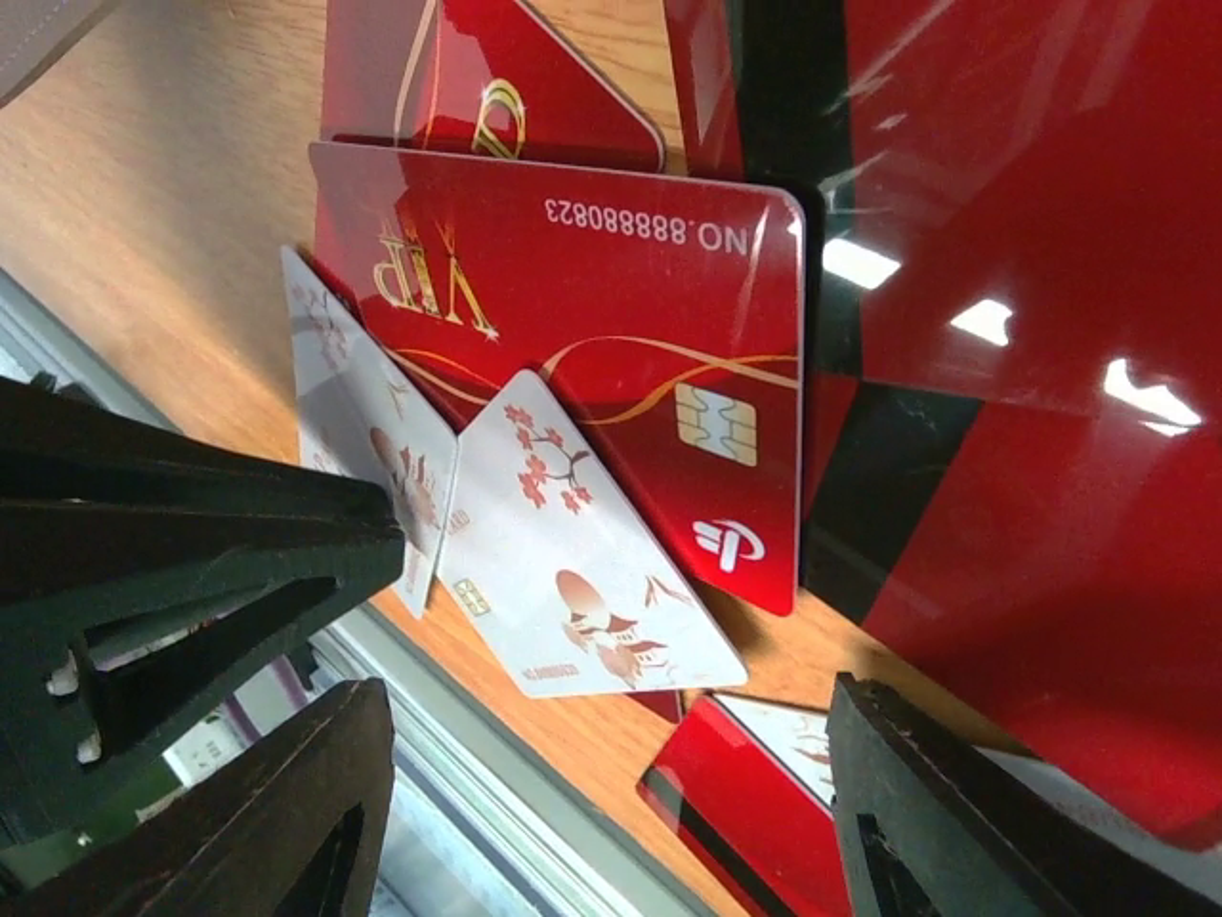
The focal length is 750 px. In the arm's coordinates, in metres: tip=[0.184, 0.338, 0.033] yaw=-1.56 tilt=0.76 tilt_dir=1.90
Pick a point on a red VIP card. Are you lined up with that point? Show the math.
Red VIP card: at (573, 325)
Going straight down, the gripper lands at: (710, 621)
Gap right in the picture ≈ -0.025 m
Gap up in the picture ≈ 0.039 m
Picture right, in the arm's axes = (cos(yaw), sin(yaw)) = (cos(-1.56), sin(-1.56)) = (0.011, -1.000)
Picture up, in the arm's axes = (-sin(yaw), cos(yaw)) = (1.000, 0.011)
Move = gap right × picture right + gap up × picture up = -0.025 × (0.011, -1.000) + 0.039 × (1.000, 0.011) = (0.039, 0.025) m
Target = tip + move = (0.184, 0.338) + (0.039, 0.025) = (0.223, 0.363) m
Distance to move = √(0.039² + 0.025²) = 0.046 m
Lined up (within 0.02 m)? 0.046 ≥ 0.02, so no
